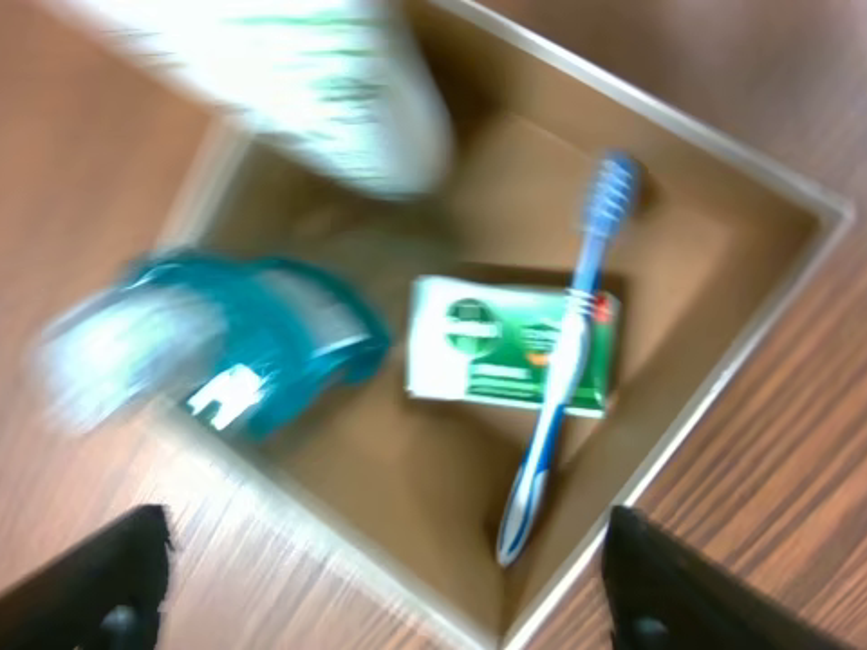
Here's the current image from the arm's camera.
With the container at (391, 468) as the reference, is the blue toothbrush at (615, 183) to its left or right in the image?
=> right
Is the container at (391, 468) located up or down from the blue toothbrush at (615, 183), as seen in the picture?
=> down
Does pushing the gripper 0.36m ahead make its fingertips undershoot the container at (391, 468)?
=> no
